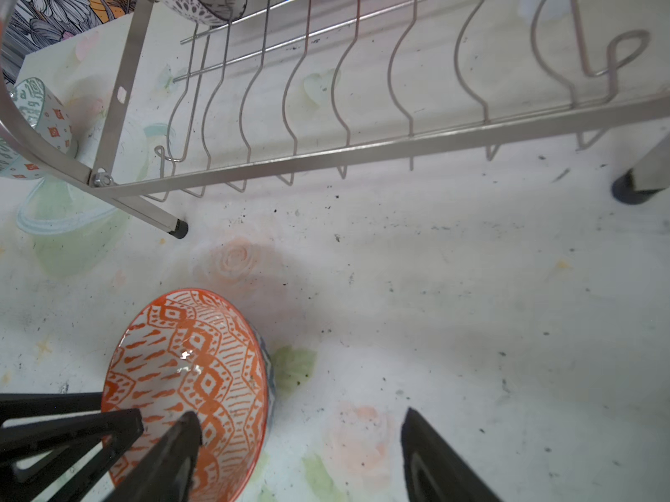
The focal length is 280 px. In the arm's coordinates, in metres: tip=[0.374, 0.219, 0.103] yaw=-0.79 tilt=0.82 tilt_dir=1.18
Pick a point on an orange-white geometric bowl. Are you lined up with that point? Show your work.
Orange-white geometric bowl: at (191, 359)
Going straight down, the gripper lands at: (353, 389)
Error right in the picture ~ -0.111 m
Error up in the picture ~ 0.017 m
Picture right, in the arm's axes = (cos(yaw), sin(yaw)) = (cos(-0.79), sin(-0.79)) = (0.704, -0.710)
Picture up, in the arm's axes = (-sin(yaw), cos(yaw)) = (0.710, 0.704)
Move = error right * picture right + error up * picture up = -0.111 * (0.704, -0.710) + 0.017 * (0.710, 0.704) = (-0.066, 0.091) m
New position = tip + move = (0.374, 0.219) + (-0.066, 0.091) = (0.308, 0.310) m
Length of the move = sqrt((-0.066)**2 + 0.091**2) = 0.112 m
Lined up (within 0.02 m)? 0.112 >= 0.02, so no
